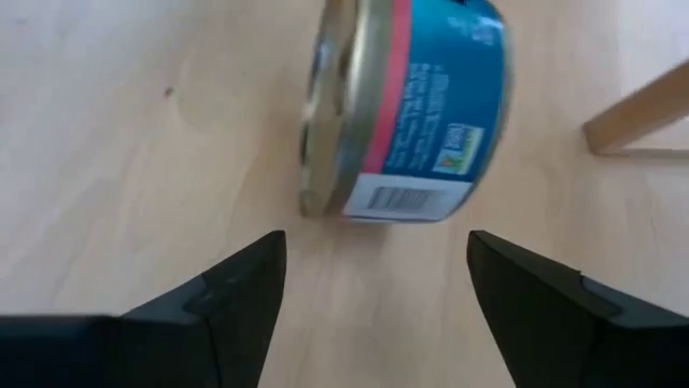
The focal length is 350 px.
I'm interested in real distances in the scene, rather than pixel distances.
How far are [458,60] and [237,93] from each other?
0.367 ft

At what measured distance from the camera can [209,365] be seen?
6.0 cm

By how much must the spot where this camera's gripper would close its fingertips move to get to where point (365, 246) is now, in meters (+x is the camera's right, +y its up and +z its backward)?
(-0.001, -0.004, -0.040)

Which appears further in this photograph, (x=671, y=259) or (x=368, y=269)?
(x=671, y=259)

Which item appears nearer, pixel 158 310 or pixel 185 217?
pixel 158 310

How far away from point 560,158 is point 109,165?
0.702ft

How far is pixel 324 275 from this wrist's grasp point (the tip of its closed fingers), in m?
0.040

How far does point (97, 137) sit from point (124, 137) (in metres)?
0.010

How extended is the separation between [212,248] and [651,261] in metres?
0.208

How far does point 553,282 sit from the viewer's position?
0.071m

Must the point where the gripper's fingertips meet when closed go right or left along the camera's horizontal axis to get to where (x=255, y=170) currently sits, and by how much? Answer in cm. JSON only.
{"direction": "left", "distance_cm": 4.8}

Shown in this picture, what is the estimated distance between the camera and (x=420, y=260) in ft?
0.497

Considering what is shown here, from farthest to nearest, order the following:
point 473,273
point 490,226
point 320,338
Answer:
point 490,226 > point 320,338 > point 473,273

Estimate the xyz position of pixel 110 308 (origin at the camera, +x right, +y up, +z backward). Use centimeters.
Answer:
(-8.4, -4.1, -12.4)

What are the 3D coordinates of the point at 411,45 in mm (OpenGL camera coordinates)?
(16, 34, -79)

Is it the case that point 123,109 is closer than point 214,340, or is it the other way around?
point 214,340

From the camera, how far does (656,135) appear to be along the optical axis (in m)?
0.197

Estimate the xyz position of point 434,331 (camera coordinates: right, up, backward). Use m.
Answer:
(0.037, -0.056, -0.143)

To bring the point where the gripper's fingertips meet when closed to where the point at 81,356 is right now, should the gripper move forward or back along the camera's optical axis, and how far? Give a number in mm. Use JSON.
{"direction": "back", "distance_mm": 73}

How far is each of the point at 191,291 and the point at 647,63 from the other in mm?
289

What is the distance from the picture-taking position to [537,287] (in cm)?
7.5

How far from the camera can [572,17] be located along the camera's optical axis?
22.3 centimetres

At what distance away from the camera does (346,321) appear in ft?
0.453

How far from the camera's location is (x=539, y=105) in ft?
0.634

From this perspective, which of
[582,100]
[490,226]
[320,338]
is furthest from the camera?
[582,100]

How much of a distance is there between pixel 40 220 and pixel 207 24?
0.113 m

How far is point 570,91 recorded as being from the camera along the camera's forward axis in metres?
0.201
